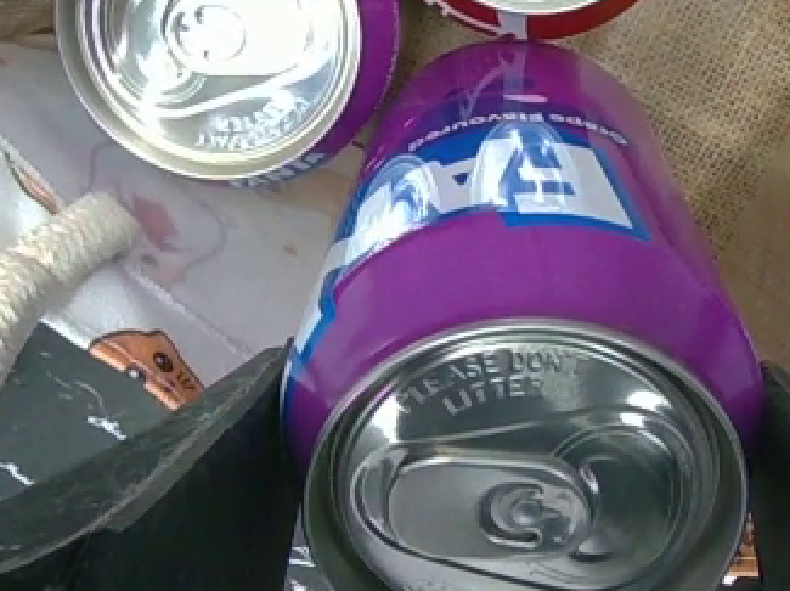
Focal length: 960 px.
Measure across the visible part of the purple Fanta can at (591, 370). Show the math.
Actual size ~ 5.8 cm
Endpoints: (303, 323), (761, 399)
Apparent size = sqrt((761 - 303)**2 + (399 - 323)**2) = 464 px
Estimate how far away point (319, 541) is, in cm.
11.6
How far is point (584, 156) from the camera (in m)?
0.136
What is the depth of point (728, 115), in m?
0.294
